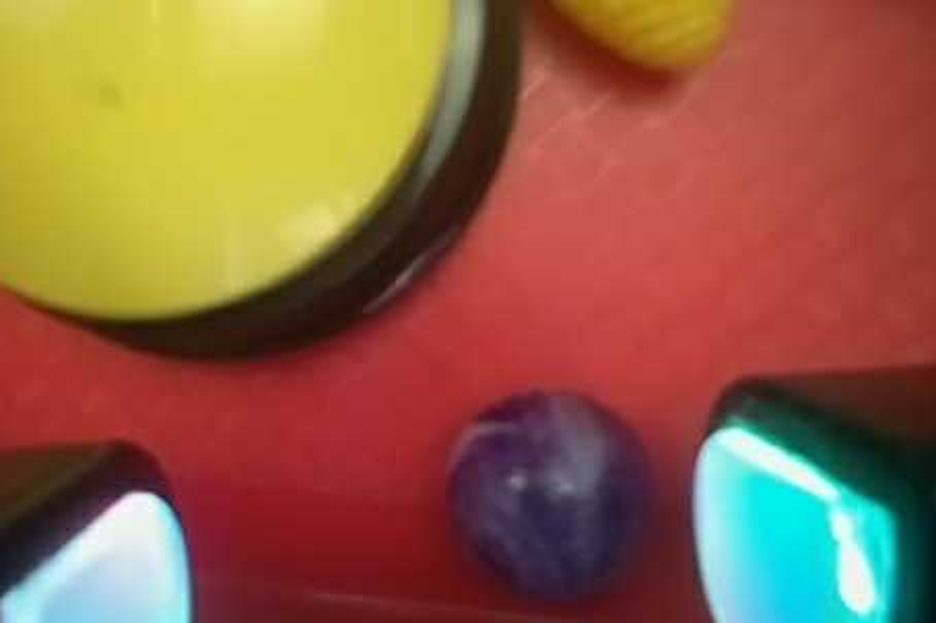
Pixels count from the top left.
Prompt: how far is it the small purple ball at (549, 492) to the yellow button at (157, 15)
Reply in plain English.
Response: About 6.7 centimeters apart.

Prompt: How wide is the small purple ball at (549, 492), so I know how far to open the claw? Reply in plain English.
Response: Maybe 2.5 centimeters.

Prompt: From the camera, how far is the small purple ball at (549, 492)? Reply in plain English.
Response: 7.8 centimeters from the camera.

